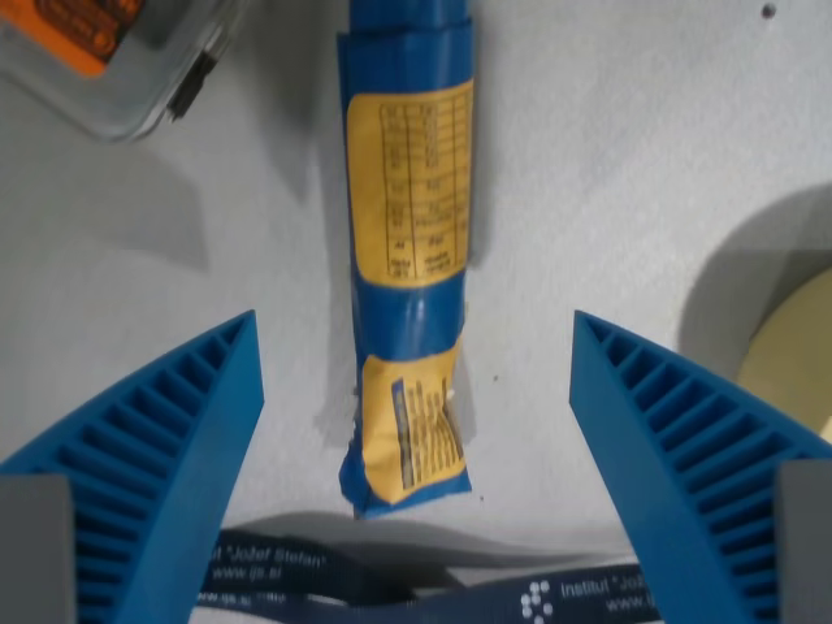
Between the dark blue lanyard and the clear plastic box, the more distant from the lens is the dark blue lanyard.
